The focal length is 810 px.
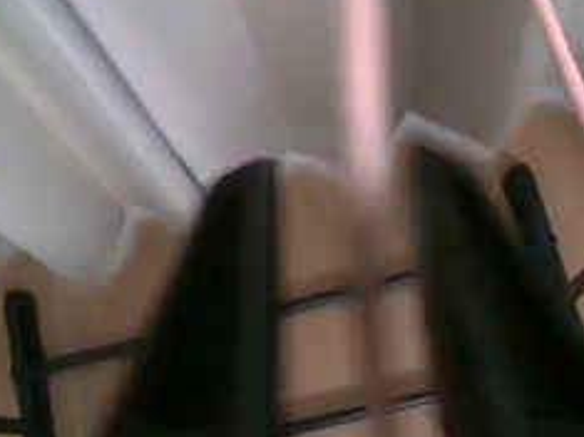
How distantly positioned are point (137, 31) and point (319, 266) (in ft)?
1.955

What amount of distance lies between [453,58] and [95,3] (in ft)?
1.672

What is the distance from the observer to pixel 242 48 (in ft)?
2.730

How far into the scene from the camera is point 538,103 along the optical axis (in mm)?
1241

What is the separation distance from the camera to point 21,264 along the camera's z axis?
1.242 meters

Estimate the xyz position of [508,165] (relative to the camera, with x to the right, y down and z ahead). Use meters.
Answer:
(0.317, -0.079, 1.203)

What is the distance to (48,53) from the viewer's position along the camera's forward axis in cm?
63.9

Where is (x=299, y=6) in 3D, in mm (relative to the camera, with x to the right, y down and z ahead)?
(6, -192, 732)

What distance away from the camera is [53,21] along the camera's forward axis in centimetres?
59.8

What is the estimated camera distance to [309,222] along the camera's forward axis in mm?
1207

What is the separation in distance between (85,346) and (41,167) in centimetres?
37.0

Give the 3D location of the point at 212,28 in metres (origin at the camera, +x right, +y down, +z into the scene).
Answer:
(-0.075, -0.179, 0.763)

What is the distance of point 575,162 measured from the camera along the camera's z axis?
1205 mm

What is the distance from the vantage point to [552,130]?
48.28 inches

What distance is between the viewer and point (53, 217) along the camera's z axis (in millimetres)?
1010
